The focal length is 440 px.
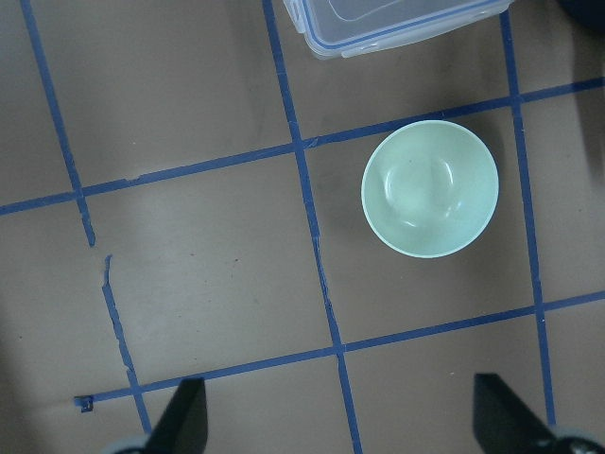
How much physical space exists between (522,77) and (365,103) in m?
0.170

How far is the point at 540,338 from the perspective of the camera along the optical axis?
1.703 feet

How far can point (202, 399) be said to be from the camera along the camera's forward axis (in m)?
0.141

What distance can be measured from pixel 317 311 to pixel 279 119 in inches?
8.70

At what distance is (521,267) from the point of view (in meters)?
0.504

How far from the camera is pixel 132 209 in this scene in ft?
1.598

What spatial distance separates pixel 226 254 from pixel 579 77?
0.429 meters

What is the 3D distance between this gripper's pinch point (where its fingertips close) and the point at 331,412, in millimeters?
409

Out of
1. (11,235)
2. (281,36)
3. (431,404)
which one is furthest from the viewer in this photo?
(431,404)

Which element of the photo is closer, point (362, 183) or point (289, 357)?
point (362, 183)

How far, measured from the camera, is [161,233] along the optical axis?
492 millimetres

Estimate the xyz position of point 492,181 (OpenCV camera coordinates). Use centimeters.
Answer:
(18.6, -4.6, 43.6)

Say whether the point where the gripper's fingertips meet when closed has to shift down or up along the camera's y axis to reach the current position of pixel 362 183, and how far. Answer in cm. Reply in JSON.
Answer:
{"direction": "up", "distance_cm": 10.2}

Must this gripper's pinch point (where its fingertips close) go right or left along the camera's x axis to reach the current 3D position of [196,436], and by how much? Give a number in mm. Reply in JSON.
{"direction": "left", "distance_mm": 44}

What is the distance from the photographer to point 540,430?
0.363 ft

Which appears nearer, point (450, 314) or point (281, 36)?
point (281, 36)

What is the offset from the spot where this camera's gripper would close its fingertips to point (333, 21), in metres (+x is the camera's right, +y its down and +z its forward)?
(0.014, -0.239, 0.227)

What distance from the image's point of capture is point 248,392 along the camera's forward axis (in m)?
0.527

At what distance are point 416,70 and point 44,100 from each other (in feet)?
1.302

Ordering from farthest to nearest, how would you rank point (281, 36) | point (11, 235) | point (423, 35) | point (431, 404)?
1. point (431, 404)
2. point (11, 235)
3. point (281, 36)
4. point (423, 35)

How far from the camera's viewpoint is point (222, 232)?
493 millimetres

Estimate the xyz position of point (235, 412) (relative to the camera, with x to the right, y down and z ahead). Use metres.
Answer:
(-0.083, 0.225, 0.532)

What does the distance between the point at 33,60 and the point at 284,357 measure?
424 millimetres

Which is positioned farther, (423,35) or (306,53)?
(306,53)

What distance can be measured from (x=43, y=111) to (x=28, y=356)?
0.932 feet

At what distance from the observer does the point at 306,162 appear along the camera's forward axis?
1.580 feet

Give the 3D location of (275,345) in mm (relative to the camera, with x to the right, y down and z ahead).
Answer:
(-34, 139, 517)
